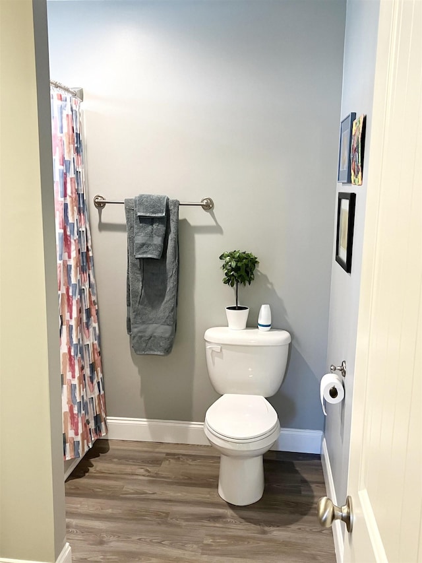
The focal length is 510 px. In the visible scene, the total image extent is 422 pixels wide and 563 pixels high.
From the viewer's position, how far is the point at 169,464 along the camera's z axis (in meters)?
2.90

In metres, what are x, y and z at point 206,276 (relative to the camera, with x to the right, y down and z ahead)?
(-0.03, -0.03, 2.98)

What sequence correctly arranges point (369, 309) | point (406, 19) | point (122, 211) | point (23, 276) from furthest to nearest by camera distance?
point (122, 211)
point (23, 276)
point (369, 309)
point (406, 19)

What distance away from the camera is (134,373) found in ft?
10.3

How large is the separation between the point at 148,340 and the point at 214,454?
0.78 meters

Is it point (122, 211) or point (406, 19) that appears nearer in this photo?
point (406, 19)

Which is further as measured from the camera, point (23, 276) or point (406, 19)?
point (23, 276)

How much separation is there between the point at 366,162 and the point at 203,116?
130 cm

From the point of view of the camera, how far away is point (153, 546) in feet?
7.35

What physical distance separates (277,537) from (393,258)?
1958 millimetres

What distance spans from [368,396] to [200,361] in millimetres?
2234

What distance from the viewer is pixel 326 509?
887mm

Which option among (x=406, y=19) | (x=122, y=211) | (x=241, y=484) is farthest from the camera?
(x=122, y=211)

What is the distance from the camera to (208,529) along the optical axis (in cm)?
235

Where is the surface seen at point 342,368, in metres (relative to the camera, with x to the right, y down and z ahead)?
(0.57, 0.38, 2.20)

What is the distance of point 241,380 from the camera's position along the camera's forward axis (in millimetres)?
2812

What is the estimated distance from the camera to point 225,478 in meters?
2.54

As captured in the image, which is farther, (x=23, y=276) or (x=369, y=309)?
(x=23, y=276)

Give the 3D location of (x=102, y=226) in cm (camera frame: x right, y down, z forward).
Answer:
(-64, -32, 301)

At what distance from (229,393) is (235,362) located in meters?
0.19

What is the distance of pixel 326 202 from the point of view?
2.82m

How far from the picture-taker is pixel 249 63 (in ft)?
9.07

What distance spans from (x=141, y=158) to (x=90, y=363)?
1.22 metres
